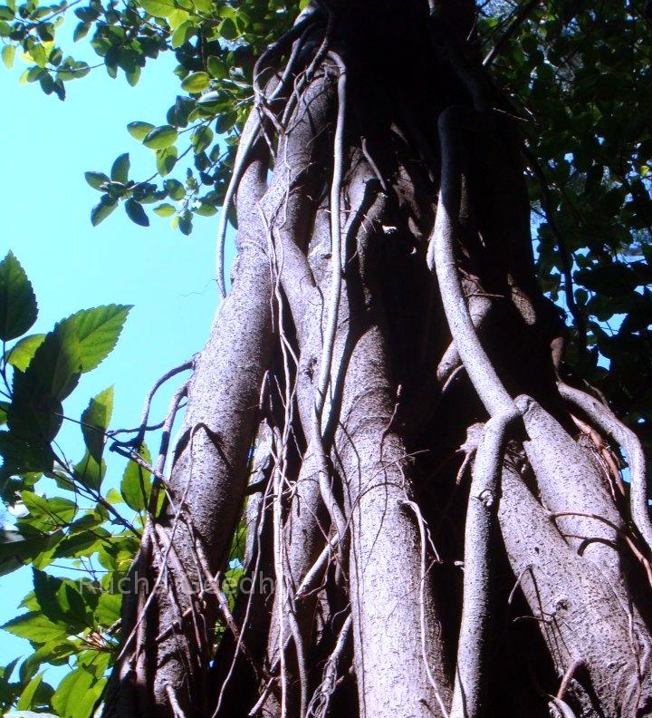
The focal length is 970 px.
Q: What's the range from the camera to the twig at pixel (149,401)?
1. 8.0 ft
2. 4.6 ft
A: 1
